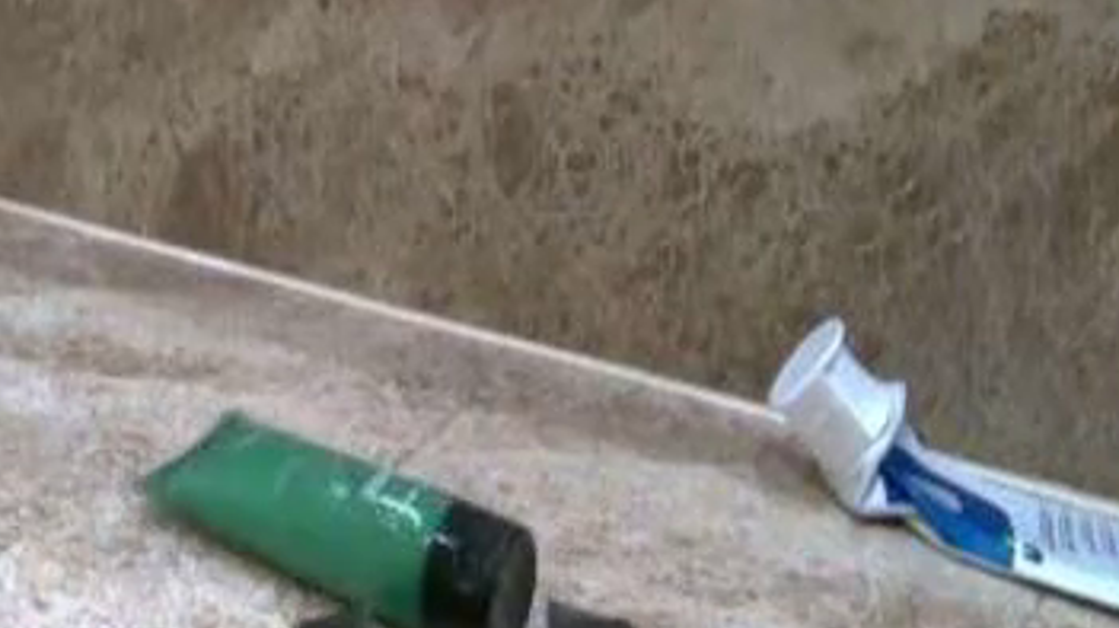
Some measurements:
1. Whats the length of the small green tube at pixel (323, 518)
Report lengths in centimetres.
9.3 cm
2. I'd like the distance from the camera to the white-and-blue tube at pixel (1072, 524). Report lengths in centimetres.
30.3 cm
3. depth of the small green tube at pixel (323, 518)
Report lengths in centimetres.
24.1 cm
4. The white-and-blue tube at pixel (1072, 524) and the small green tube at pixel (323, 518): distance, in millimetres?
224 mm
